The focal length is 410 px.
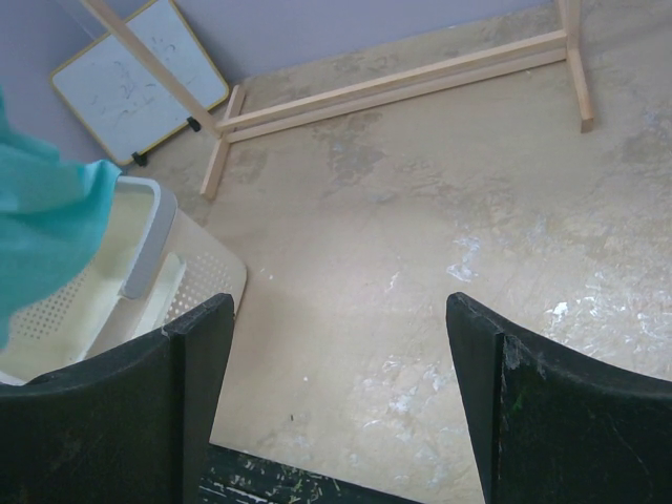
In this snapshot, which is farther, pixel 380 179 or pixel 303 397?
pixel 380 179

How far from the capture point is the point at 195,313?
120 mm

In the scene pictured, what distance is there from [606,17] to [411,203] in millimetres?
377

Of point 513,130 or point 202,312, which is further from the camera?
point 513,130

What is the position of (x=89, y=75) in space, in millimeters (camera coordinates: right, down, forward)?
(-506, -365, 813)

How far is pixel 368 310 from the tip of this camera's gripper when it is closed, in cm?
36.7

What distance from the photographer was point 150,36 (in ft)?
2.607

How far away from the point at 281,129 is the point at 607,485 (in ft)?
2.447

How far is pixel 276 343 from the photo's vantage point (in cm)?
54.6

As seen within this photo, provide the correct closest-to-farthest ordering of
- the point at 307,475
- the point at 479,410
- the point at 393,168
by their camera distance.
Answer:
the point at 479,410
the point at 307,475
the point at 393,168

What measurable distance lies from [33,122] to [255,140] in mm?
439

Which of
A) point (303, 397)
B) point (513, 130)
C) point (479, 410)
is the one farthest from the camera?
point (513, 130)

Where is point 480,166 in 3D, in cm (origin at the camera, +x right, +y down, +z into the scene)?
(18.0, -11.9, 53.8)

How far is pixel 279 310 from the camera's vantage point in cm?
56.8

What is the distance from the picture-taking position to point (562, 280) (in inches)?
17.01

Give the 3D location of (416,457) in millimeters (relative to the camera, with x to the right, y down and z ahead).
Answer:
(74, 202, 414)

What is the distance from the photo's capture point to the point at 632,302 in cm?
39.6

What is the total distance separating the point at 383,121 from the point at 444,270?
0.938ft

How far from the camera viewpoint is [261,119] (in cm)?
73.4

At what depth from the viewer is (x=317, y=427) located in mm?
471

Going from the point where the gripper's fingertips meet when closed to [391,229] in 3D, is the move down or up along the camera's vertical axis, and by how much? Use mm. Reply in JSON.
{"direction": "up", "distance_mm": 53}

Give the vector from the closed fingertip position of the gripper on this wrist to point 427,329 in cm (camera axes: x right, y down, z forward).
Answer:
(9.8, 6.6, 32.0)

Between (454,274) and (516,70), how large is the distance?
0.321 metres

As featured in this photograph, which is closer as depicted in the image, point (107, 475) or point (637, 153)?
point (107, 475)

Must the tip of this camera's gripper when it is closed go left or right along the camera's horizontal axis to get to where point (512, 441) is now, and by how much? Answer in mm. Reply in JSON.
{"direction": "right", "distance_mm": 40}

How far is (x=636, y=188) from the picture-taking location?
0.443 metres

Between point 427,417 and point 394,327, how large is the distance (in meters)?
0.107
